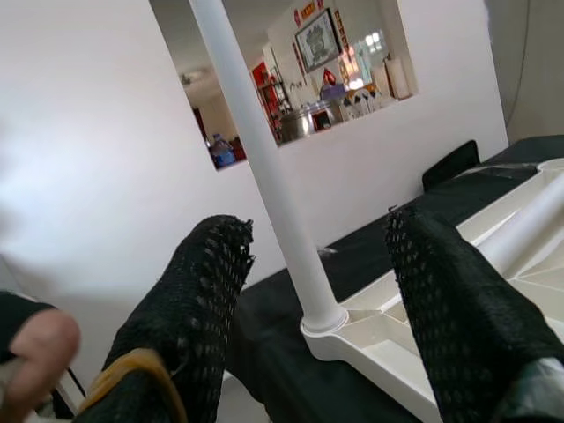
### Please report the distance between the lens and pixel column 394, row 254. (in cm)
The depth is 9 cm.

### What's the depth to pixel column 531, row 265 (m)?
Depth: 0.41 m.

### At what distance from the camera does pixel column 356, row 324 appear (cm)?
I'd estimate 38 cm.

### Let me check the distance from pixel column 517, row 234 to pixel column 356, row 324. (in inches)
I'd say 9 in.

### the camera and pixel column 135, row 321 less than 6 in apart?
Yes

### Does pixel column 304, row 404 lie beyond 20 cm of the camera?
Yes

